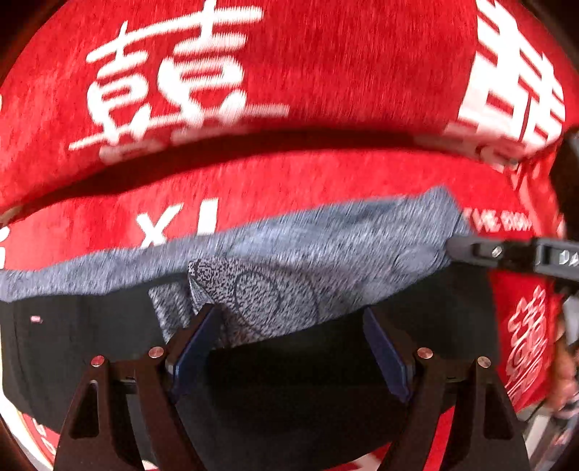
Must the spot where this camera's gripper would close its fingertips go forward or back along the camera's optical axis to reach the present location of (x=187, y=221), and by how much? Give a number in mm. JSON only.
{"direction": "forward", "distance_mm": 50}

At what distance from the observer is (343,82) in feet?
0.448

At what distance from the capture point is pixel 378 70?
12.8 centimetres

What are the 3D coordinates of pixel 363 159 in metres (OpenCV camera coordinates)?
(0.075, -0.090, 0.210)

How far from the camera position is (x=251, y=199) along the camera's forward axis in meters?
0.187

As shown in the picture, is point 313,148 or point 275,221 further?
point 313,148

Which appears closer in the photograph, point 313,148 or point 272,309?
point 272,309

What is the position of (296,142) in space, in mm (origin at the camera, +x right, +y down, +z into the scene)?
(5, -103, 206)

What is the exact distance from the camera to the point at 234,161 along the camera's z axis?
7.84 inches

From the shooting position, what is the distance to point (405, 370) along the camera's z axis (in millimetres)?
65

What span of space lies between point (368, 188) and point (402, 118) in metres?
0.079

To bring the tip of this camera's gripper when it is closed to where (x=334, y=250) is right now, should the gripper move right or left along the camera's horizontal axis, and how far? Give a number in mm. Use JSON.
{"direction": "right", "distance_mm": 27}

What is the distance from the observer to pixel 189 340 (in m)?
0.080

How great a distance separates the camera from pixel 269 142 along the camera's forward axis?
20.3cm

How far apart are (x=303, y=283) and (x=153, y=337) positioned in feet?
0.399

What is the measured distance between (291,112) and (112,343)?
9.37 inches

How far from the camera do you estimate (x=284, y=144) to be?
8.05 inches

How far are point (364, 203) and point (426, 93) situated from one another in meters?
0.131

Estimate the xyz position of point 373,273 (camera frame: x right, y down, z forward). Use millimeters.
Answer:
(52, 16, 133)

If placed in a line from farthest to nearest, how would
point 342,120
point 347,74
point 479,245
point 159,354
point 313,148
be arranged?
point 313,148, point 342,120, point 347,74, point 479,245, point 159,354

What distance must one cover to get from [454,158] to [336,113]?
0.212 metres

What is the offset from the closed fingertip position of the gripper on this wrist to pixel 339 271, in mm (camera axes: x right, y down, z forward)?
(29, -21, 1)

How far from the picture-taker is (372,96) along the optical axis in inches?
5.80

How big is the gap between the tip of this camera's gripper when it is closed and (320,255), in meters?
0.035

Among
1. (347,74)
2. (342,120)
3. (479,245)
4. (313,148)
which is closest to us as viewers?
(479,245)

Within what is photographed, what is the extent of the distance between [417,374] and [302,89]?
186 mm

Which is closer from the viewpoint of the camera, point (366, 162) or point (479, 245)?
point (479, 245)
